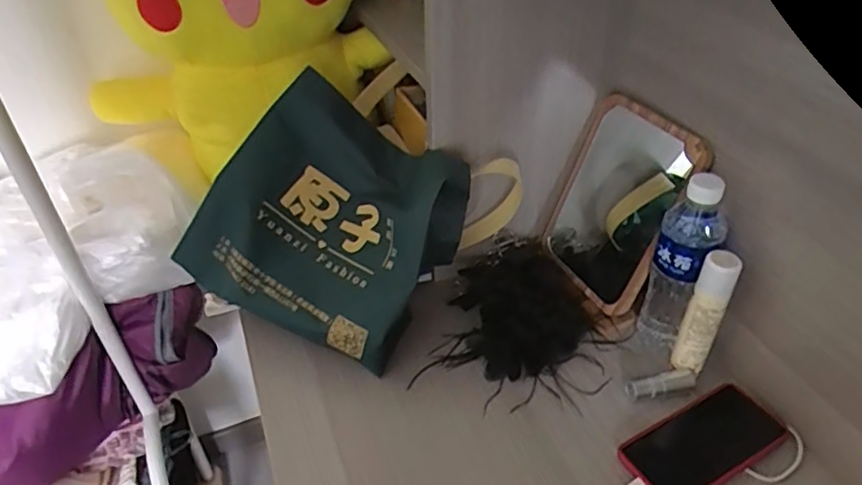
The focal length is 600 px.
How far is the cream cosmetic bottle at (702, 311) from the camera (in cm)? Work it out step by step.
Opposite edges: (729, 250), (682, 369)
Physical size ≈ 13.3 cm
Size in the image = √((729 - 682)² + (369 - 250)²) = 128 px
Depth = focal length × physical size / size in the image = 600 × 13.3 / 128 = 62.3 cm
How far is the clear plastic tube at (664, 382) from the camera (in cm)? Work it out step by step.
Opposite edges: (625, 392), (696, 376)
Physical size ≈ 7.8 cm
Size in the image = √((696 - 625)² + (392 - 376)²) = 73 px
Depth = focal length × physical size / size in the image = 600 × 7.8 / 73 = 64.1 cm
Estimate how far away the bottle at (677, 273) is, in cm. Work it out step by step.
Opposite edges: (722, 178), (640, 342)
Physical size ≈ 19.5 cm
Size in the image = √((722 - 640)² + (342 - 178)²) = 183 px
Depth = focal length × physical size / size in the image = 600 × 19.5 / 183 = 63.9 cm
